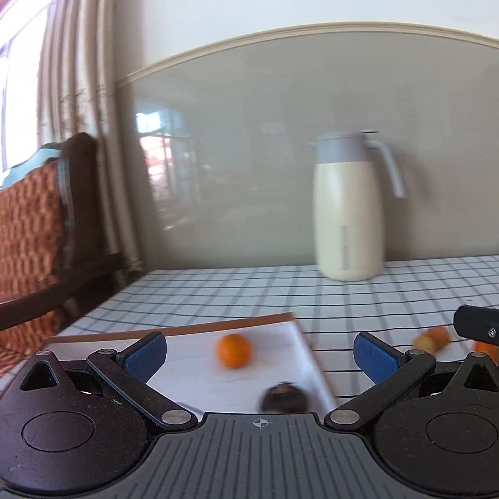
In image terms, which way, left or right, should the gripper shift to go from the cream thermos jug over to the large orange at [234, 351]?
=> left
Which direction, right or left as seen by the camera, moves the large orange at [234, 351] horizontally farther from the cream thermos jug?
=> left
If they were exactly equal in size, which would fill more of the frame: the large orange at [234, 351] or the cream thermos jug?
=> the large orange
Suppose the large orange at [234, 351] and the cream thermos jug were aligned directly in front of the lens, one behind the other. Which would be hidden, the large orange at [234, 351] or the cream thermos jug?
=> the cream thermos jug
Which is safer from a crop that removes the top part of the photo, the cream thermos jug or the large orange at [234, 351]?
=> the large orange
